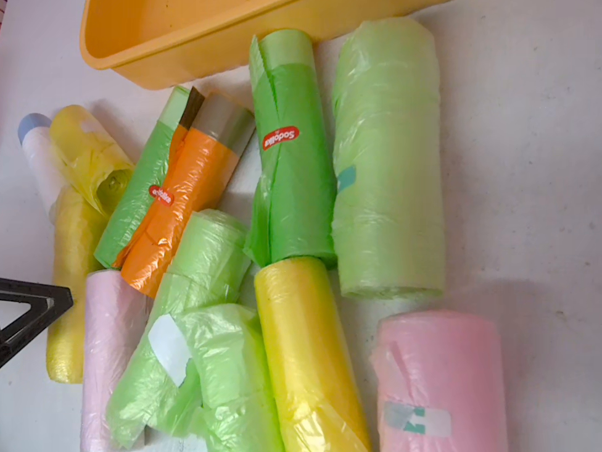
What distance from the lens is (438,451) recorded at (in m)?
0.19

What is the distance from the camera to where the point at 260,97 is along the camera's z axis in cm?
28.6

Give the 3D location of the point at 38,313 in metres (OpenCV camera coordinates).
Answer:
(-0.204, 0.063, 0.283)

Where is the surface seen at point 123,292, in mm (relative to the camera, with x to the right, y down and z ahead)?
(-141, 48, 304)

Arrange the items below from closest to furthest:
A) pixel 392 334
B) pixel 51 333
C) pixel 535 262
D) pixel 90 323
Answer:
pixel 392 334
pixel 535 262
pixel 90 323
pixel 51 333

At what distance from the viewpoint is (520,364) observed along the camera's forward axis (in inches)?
8.82

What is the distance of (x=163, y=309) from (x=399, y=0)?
22.7 cm

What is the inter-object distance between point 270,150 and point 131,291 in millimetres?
150

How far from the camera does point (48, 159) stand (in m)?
0.39

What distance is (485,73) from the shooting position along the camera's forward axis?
10.67 inches

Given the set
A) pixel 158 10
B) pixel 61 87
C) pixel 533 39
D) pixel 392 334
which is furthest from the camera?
pixel 61 87

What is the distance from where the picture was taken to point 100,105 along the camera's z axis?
0.44 m

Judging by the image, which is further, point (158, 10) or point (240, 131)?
point (158, 10)

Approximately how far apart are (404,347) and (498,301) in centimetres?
6.3

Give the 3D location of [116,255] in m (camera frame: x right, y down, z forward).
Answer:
(-0.150, 0.021, 0.312)

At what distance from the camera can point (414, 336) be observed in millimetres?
201

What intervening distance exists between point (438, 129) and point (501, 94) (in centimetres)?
4.0

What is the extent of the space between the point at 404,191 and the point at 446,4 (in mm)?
129

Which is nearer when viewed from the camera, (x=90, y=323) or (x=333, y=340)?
(x=333, y=340)

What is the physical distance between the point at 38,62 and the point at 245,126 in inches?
16.65

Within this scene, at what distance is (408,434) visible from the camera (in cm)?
19.0

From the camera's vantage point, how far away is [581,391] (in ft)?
0.70

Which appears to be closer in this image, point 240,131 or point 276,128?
point 276,128
